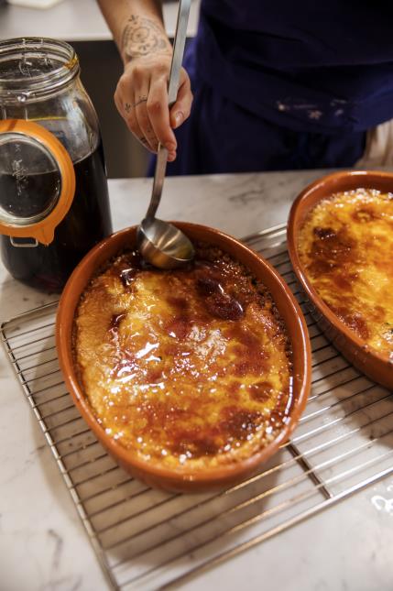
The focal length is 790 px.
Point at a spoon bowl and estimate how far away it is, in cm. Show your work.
Location: (163, 244)
Edges: (138, 228), (191, 260)
Size in pixels = sqrt((191 - 138)**2 + (260 - 228)**2) = 62 px
Actual size ~ 6.0 cm
Depth = focal length * actual size / size in pixels = 790 * 6.0 / 62 = 76.5 cm
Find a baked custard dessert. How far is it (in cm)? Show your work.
Location: (183, 359)
Edges: (90, 282), (275, 436)
Size in pixels = sqrt((275 - 90)**2 + (436 - 282)**2) = 241 px
Actual size ~ 21.3 cm
Depth = focal length * actual size / size in pixels = 790 * 21.3 / 241 = 69.8 cm
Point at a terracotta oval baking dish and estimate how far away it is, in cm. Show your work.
Location: (285, 312)
Edges: (105, 239), (257, 466)
Size in pixels = sqrt((257 - 105)**2 + (466 - 239)**2) = 273 px
Actual size ~ 23.8 cm
Depth = focal length * actual size / size in pixels = 790 * 23.8 / 273 = 68.9 cm
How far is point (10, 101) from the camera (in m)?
0.651
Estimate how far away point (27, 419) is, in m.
0.693
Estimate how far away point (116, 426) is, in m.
0.643
